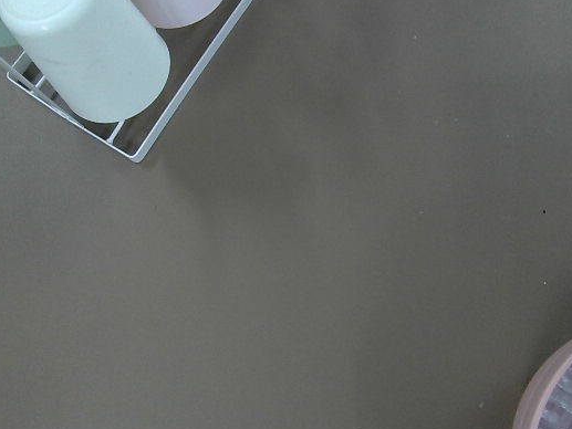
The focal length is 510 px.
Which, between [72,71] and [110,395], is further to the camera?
[110,395]

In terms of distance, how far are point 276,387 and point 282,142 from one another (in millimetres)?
189

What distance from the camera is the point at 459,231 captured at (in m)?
0.394

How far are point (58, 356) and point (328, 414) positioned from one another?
208mm

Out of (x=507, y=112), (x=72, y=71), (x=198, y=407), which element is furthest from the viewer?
(x=507, y=112)

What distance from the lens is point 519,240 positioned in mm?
392

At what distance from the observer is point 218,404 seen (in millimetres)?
376

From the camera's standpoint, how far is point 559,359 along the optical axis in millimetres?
300

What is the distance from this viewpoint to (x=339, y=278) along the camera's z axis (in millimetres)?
390

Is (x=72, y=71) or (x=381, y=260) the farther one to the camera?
(x=381, y=260)

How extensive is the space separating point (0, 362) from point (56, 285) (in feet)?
0.233

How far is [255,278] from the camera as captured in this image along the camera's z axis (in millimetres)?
392

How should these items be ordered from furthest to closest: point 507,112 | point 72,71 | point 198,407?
point 507,112 > point 198,407 > point 72,71

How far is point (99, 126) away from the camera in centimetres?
41.5

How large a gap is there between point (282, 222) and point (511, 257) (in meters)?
0.174

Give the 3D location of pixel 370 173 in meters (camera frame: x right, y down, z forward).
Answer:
(0.066, -0.032, 0.404)

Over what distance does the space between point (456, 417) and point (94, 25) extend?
0.347 m

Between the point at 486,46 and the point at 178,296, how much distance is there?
0.315 m

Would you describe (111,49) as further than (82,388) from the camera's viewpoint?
No

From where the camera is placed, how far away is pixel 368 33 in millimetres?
425

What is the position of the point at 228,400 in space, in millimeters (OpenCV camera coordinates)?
(-43, 138, 377)

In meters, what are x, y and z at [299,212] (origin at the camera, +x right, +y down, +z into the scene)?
(0.010, -0.001, 0.400)

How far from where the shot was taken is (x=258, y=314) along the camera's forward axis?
0.387 m
